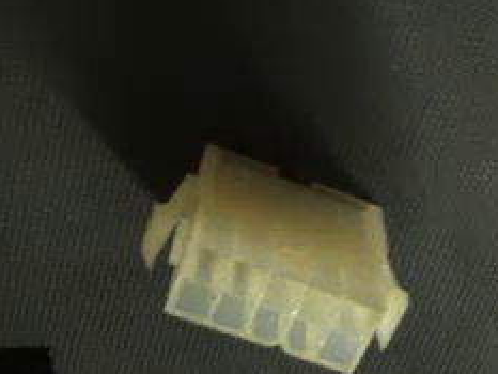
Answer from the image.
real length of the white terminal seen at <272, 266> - 3.5 cm.
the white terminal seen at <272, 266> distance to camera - 14.8 cm.
